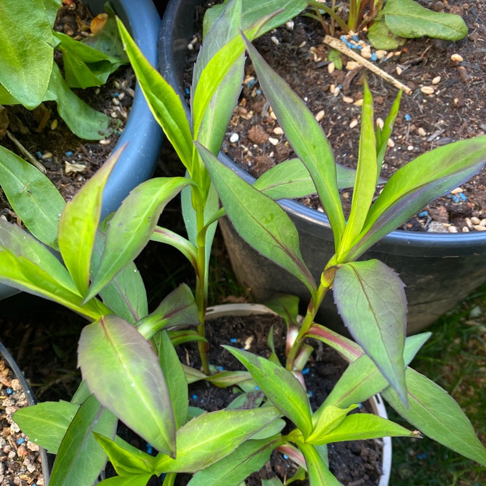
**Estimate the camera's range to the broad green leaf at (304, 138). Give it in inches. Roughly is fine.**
About 17 in from the camera.

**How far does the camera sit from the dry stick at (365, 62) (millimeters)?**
The camera is 622 mm from the dry stick at (365, 62).

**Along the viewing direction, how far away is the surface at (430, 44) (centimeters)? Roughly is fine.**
Looks like 63 cm.

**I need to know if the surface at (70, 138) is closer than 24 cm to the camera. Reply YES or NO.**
NO.

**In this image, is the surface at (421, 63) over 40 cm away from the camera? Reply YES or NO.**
YES.

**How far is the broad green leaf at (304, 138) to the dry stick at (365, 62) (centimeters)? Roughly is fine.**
23 cm or so.

